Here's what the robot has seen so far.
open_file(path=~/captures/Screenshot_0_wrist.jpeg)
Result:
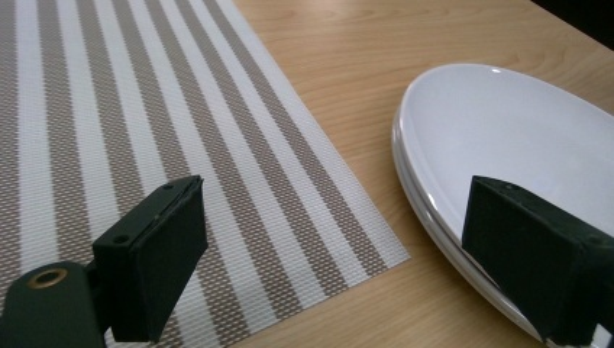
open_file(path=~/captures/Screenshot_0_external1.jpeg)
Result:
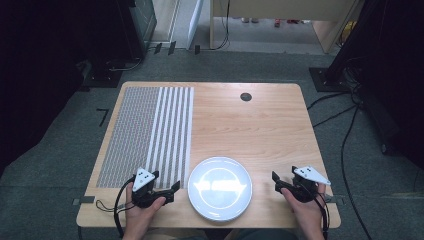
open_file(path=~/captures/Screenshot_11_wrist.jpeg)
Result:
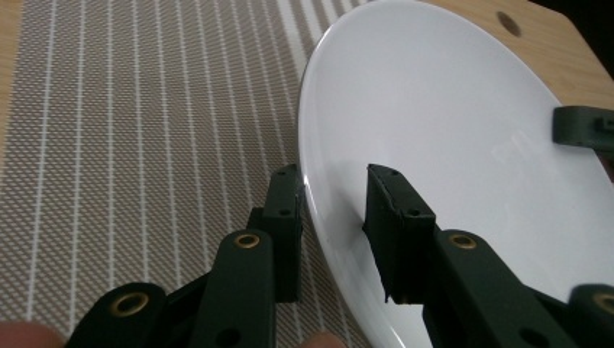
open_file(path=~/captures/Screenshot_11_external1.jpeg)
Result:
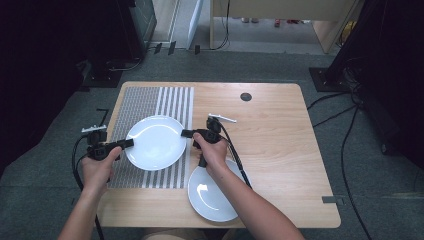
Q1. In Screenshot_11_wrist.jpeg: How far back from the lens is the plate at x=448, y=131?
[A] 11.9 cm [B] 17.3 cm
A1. B

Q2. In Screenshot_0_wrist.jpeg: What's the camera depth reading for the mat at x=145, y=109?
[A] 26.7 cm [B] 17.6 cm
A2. B

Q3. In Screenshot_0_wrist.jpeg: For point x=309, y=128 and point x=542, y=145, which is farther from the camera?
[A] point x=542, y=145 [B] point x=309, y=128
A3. A

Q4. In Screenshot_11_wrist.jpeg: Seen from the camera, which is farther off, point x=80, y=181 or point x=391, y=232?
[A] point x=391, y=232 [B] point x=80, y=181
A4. B

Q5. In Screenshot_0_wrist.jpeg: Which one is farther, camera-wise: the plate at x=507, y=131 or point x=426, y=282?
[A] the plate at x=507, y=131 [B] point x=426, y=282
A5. A

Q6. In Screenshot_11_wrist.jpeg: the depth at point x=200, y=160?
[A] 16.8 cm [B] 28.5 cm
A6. A

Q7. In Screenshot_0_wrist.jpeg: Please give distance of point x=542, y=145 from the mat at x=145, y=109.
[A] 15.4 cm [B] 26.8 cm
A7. B

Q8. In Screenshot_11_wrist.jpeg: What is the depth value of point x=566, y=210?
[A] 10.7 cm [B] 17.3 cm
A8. B

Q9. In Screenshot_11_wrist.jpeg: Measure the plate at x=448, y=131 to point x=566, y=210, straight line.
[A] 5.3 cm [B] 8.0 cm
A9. B

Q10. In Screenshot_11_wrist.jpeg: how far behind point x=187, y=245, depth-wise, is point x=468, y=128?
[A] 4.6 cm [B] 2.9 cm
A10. B

